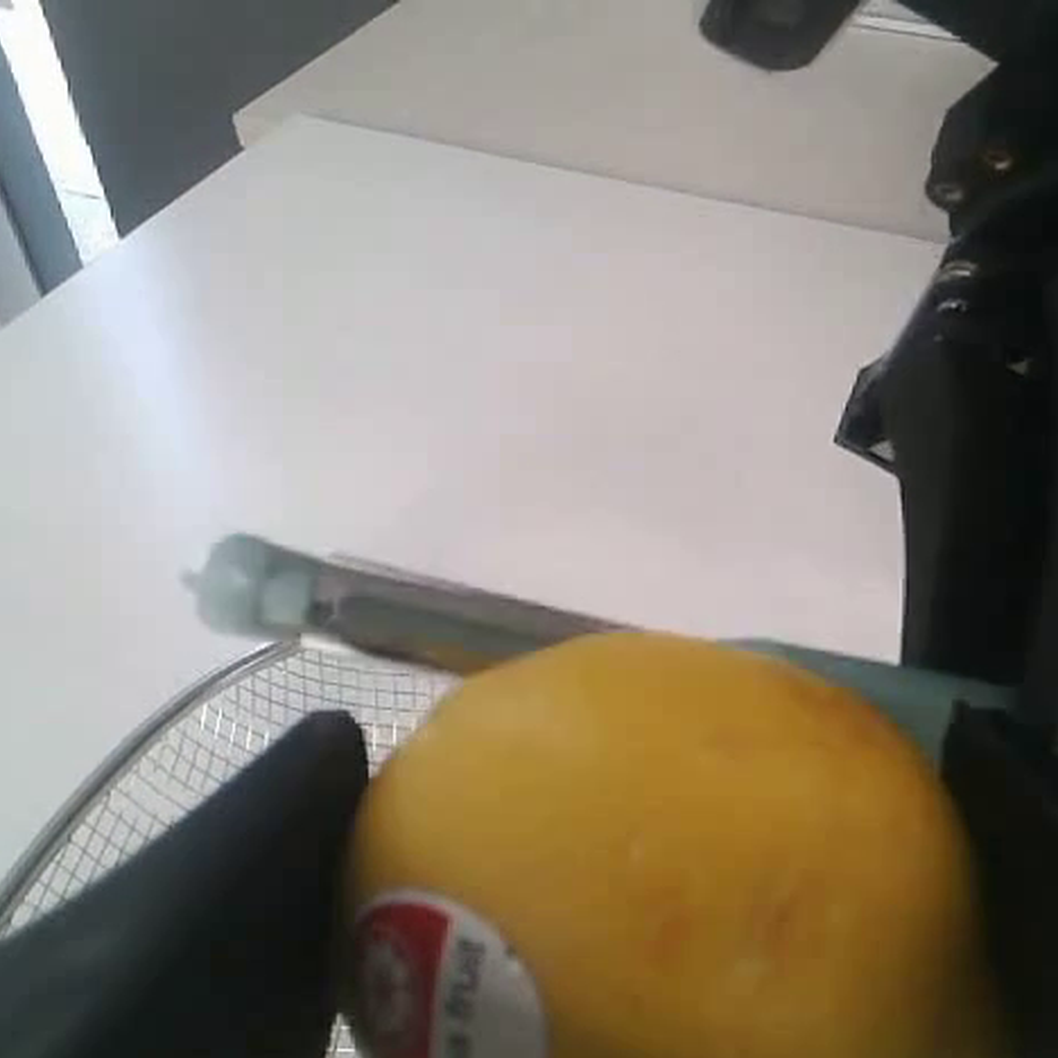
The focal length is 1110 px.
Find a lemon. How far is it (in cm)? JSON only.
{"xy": [713, 857], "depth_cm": 8.0}
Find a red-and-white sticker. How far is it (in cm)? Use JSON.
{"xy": [446, 1000], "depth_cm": 6.8}
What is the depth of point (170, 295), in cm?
61.5
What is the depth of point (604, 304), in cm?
60.8
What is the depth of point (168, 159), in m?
1.072
